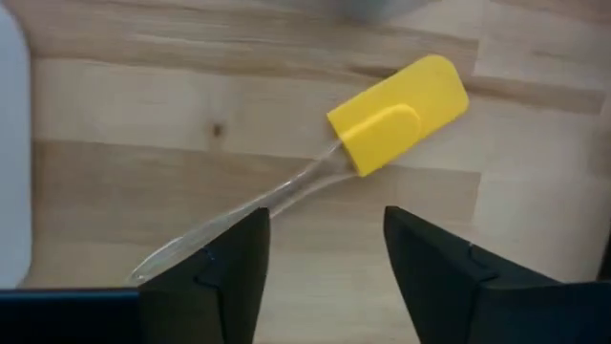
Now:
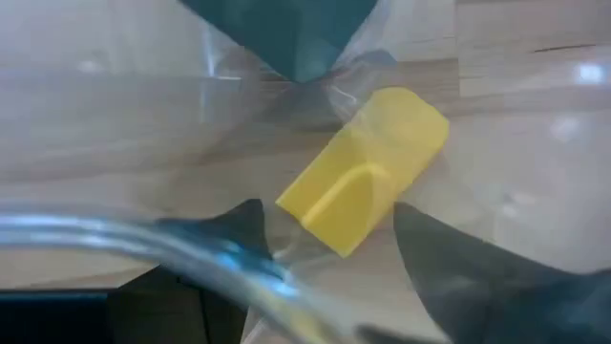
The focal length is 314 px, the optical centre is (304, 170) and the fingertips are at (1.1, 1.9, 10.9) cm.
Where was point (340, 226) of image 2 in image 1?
[372, 147]
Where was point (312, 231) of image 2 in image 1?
[348, 146]
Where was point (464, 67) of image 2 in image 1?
[481, 51]
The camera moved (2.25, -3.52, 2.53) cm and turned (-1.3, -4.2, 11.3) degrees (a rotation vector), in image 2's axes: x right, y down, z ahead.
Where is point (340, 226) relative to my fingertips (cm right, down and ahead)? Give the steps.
In image 1: (372, 147)
Lens distortion: small
With the camera's turn undone = (372, 147) rotated by (1.3, 4.2, -11.3) degrees = (390, 124)
Disparity in y = 124 - 226 = -102 px
Pixels from centre = 124 - 170 = -46 px
Depth = (focal length × move down - pixels from centre × move ahead) / disparity = (314 × (-3.52) - (-46) × 2.53) / (-102) = (-1105.28 - (-116.38)) / (-102) = -988.9 / (-102) = 9.7 cm
Right of the camera = (x - centre x) × depth / focal length = (340 - 304) × 9.7 / 314 = 1.1 cm
Down from the camera = (y - centre y) × depth / focal length = (226 - 170) × 9.7 / 314 = 1.7 cm
From the fingertips = (right, down, depth) - fingertips = (1.1, 1.7, 9.7) - (1.1, 1.9, 10.9) = (0.0, -0.2, -1.2) cm
If I closed now, would that point be between the fingertips? yes
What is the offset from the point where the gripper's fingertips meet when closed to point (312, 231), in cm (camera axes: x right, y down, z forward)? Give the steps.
In image 1: (348, 146)
Lens distortion: small
With the camera's turn undone = (348, 146) rotated by (1.3, 4.2, -11.3) degrees = (365, 128)
Disparity in y = 128 - 231 = -103 px
Pixels from centre = 128 - 170 = -42 px
Depth = (focal length × move down - pixels from centre × move ahead) / disparity = (314 × (-3.52) - (-42) × 2.53) / (-103) = (-1105.28 - (-106.26)) / (-103) = -999.02 / (-103) = 9.7 cm
Right of the camera = (x - centre x) × depth / focal length = (312 - 304) × 9.7 / 314 = 0.2 cm
Down from the camera = (y - centre y) × depth / focal length = (231 - 170) × 9.7 / 314 = 1.9 cm
From the fingertips = (right, down, depth) - fingertips = (0.2, 1.9, 9.7) - (1.1, 1.9, 10.9) = (-0.9, 0.0, -1.2) cm
If I closed now, would that point be between the fingertips? yes
